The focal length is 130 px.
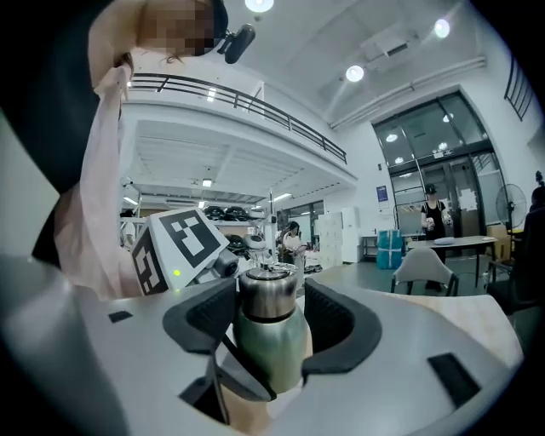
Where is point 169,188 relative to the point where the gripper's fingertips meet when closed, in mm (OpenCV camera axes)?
(-1315, -421, 1317)

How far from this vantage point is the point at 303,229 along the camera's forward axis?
5663mm

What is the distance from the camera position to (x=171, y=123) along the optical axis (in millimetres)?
1277

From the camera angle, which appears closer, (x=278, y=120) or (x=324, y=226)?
(x=278, y=120)

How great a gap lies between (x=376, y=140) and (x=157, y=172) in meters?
6.48

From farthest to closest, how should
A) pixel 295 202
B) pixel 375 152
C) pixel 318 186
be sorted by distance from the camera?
pixel 295 202
pixel 318 186
pixel 375 152

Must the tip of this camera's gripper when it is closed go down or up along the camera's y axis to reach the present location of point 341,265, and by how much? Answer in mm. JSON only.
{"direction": "down", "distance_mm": 1444}

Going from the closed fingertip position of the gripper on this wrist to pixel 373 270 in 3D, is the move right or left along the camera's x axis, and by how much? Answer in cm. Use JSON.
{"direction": "right", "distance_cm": 236.7}

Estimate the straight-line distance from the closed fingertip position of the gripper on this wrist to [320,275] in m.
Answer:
3.42

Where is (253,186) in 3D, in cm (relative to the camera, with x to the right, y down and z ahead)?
(-57.5, -101.0, 429.0)

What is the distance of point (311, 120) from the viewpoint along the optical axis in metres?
3.49

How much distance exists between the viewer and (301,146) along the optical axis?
2.35m

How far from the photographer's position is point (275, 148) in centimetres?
207.3

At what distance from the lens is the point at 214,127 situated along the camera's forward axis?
1.56 m

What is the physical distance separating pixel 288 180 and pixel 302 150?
5.164 feet

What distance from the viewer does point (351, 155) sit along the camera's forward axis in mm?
3870

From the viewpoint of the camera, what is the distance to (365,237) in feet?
10.86

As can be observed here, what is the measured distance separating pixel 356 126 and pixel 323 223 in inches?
151.15

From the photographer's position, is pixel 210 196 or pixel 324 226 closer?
pixel 210 196

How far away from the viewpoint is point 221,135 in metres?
1.70

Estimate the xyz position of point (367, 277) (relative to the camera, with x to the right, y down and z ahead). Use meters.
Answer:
(1.958, 1.224, 2.083)

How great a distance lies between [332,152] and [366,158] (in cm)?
121.5

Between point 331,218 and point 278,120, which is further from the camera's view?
point 331,218

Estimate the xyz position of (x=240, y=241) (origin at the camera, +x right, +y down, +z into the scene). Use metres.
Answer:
(-0.411, 0.346, 1.739)

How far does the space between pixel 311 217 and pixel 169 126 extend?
534.1 cm

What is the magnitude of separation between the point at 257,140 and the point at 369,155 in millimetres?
3781

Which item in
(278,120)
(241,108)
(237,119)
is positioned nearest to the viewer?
(237,119)
